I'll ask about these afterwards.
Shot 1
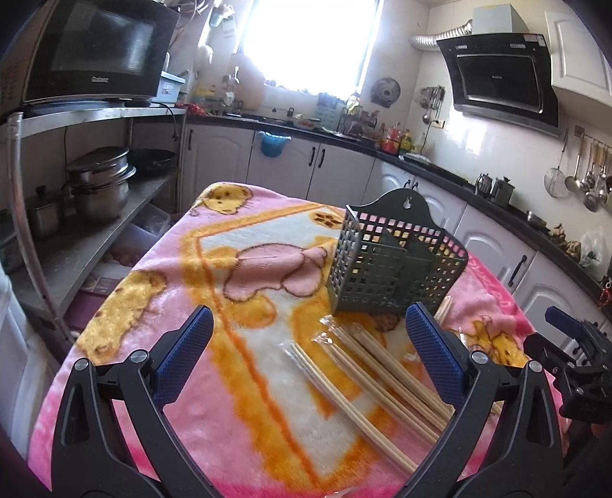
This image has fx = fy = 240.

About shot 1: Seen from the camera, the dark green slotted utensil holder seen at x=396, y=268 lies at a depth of 27 cm.
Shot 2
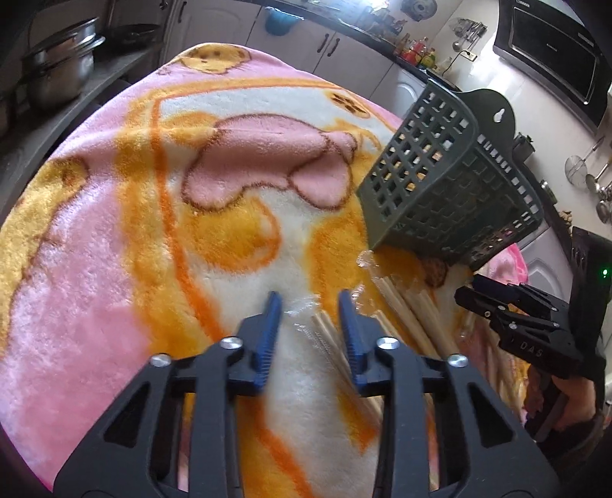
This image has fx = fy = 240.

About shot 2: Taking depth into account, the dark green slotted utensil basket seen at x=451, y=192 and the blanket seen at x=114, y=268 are 20 cm apart.
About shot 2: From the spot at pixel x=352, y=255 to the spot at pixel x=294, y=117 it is 18 cm.
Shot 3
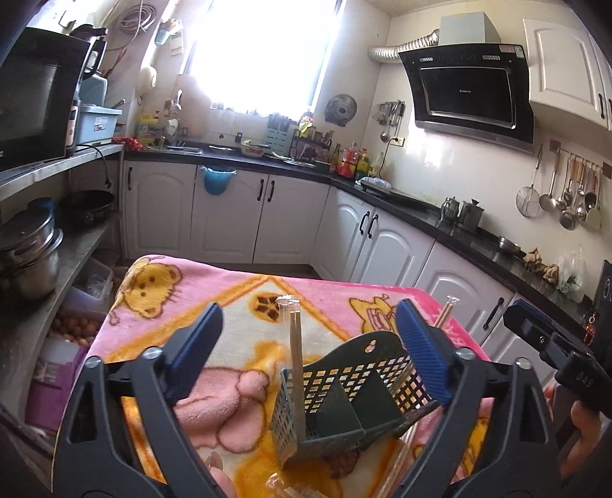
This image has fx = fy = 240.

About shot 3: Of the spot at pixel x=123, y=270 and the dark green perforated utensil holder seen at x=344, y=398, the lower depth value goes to the dark green perforated utensil holder seen at x=344, y=398.
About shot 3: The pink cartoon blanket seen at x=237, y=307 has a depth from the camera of 43 cm.
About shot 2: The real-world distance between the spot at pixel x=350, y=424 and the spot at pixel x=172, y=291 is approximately 11 cm.
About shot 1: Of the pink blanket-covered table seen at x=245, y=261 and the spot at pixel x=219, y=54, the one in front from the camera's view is the pink blanket-covered table seen at x=245, y=261.
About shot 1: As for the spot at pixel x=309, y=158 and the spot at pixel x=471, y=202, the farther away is the spot at pixel x=309, y=158.
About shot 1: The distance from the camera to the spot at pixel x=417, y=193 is 30 cm.
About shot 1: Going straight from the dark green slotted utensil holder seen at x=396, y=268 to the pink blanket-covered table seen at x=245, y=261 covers 20 cm.
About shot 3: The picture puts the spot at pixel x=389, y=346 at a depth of 22 cm.
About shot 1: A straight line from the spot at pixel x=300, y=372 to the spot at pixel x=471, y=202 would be 97 cm long.
